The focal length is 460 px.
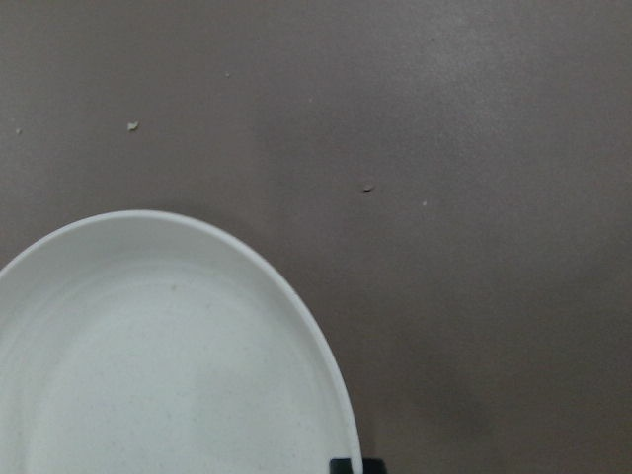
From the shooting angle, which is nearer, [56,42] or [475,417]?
[475,417]

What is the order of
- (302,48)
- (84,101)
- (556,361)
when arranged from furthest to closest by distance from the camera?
(84,101) → (302,48) → (556,361)

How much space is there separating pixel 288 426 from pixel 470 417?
0.227 feet

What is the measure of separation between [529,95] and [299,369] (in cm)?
14.5

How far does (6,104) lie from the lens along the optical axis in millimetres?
276

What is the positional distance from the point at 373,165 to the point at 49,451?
0.198 m

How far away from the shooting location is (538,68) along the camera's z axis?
18.6 centimetres

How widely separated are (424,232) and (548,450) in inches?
3.51

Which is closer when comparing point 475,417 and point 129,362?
point 475,417

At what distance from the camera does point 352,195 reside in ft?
0.652

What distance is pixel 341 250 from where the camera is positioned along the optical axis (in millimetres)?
195

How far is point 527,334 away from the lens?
16.8cm

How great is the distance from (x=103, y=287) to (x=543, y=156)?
0.198 meters

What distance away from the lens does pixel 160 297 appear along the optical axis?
0.673 feet

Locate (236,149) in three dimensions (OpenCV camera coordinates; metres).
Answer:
(-0.039, -0.042, 0.221)

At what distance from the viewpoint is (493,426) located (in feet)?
0.541

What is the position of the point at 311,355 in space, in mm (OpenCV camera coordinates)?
(-2, 48, 183)

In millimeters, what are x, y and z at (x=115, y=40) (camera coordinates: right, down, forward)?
(-115, -111, 259)

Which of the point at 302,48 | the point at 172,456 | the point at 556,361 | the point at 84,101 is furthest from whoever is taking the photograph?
the point at 84,101

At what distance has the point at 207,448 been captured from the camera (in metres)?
0.188

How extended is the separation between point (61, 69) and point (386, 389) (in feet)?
0.830

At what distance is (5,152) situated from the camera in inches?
10.53

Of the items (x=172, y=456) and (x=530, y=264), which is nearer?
(x=530, y=264)
